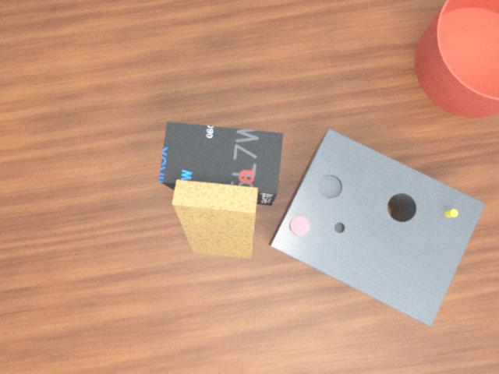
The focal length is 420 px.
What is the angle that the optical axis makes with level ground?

83°

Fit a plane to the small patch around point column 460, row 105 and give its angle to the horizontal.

88°

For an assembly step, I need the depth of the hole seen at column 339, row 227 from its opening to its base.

10 millimetres

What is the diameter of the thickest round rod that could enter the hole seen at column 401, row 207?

20 millimetres

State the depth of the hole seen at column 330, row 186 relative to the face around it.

4 millimetres

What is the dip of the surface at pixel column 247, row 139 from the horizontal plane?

0°

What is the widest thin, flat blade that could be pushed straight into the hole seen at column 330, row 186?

17 millimetres

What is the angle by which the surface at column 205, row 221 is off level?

73°

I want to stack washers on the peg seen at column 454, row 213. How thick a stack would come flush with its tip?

9 millimetres

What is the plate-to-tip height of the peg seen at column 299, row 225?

10 millimetres

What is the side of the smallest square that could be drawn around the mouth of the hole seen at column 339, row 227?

8 millimetres

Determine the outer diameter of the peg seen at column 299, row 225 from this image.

13 millimetres

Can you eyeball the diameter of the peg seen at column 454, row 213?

5 millimetres

